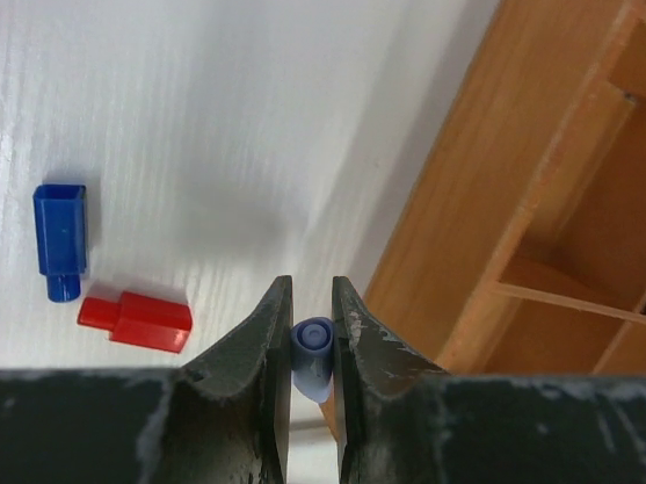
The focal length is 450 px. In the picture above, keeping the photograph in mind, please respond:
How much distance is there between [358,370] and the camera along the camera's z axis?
0.249ft

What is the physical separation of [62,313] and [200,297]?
0.043 meters

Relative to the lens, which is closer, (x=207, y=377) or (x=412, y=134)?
(x=207, y=377)

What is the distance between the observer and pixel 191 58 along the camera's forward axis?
0.124 metres

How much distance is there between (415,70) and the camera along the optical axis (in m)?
0.151

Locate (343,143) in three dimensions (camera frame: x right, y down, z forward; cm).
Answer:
(0.7, -3.3, 15.2)

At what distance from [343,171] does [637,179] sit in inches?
4.93

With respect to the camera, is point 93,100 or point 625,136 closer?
point 93,100

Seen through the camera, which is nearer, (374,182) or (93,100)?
(93,100)

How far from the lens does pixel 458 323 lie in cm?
14.1

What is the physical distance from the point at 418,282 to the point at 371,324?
63mm

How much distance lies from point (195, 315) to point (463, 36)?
0.437 feet

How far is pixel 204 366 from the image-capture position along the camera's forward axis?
3.12 inches

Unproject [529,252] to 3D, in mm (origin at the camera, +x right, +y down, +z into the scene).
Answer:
(94, 5, 206)

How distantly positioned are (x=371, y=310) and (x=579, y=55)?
0.110 metres

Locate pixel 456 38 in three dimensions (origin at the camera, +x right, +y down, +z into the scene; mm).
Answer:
(45, -69, 151)

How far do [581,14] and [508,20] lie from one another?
0.027m

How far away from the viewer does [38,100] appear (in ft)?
0.375

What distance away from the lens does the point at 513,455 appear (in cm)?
3.1

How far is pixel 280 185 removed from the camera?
5.90 inches

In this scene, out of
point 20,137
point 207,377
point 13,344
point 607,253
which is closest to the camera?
point 207,377

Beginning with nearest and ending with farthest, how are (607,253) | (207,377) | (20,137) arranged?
(207,377), (20,137), (607,253)

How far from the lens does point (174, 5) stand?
11.6cm
